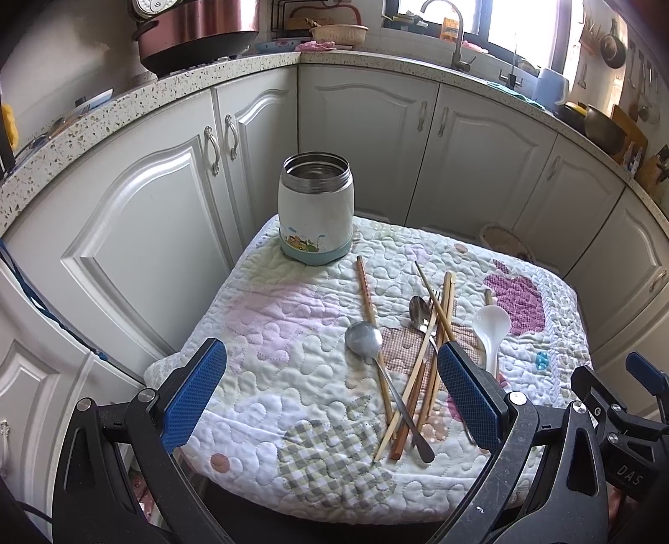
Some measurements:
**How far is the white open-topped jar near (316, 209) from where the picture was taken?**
289 millimeters

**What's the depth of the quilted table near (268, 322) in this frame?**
293 millimeters

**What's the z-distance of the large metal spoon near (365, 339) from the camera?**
280 millimeters

